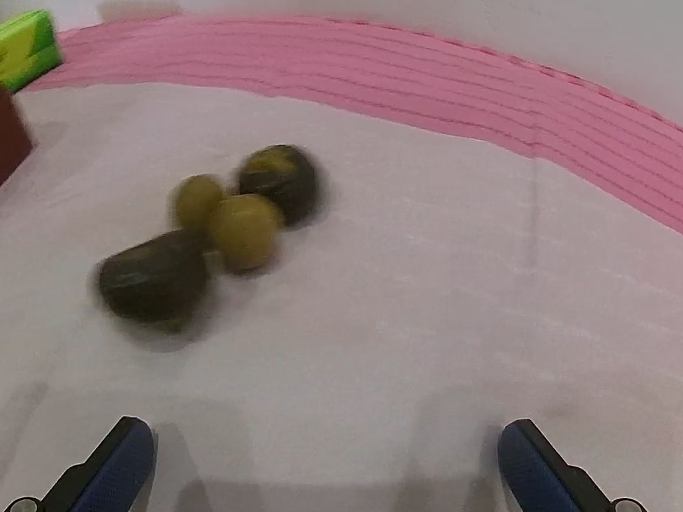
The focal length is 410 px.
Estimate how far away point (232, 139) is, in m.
0.19
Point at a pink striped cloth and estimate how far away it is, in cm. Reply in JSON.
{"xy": [421, 80], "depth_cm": 22.8}
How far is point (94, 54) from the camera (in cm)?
28.6
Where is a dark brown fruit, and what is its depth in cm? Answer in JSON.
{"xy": [154, 281], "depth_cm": 11.1}
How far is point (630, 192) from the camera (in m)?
0.18
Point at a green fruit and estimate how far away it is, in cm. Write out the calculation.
Location: (243, 227)
Edges: (234, 270), (251, 194)
Apparent span = √((251 − 234)² + (270 − 194)²) = 78 px
True span ≈ 2.6 cm
Distance from the camera = focal length × true span / apparent span = 410 × 2.6 / 78 = 13.7 cm
